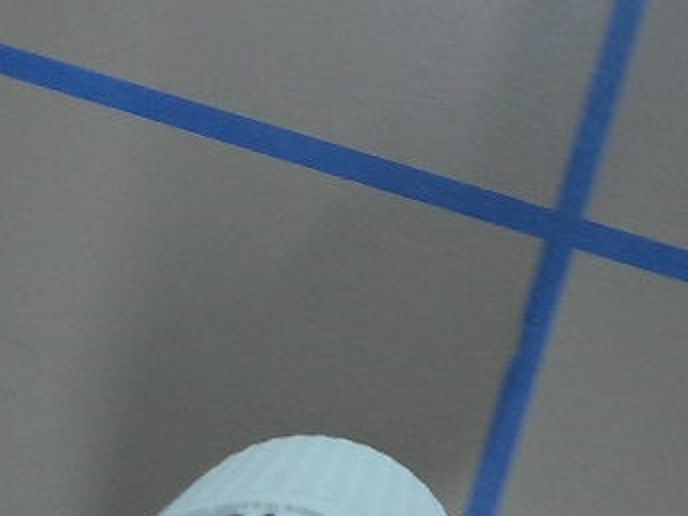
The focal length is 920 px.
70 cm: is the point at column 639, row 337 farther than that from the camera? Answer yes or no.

No

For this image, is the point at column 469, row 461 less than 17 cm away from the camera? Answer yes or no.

No

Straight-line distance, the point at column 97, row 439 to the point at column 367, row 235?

Approx. 11.2 cm

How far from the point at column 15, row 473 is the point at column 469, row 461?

Approx. 15.1 cm

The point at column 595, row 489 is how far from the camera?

Approx. 29.2 cm

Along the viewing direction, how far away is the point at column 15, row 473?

Approx. 31.5 cm

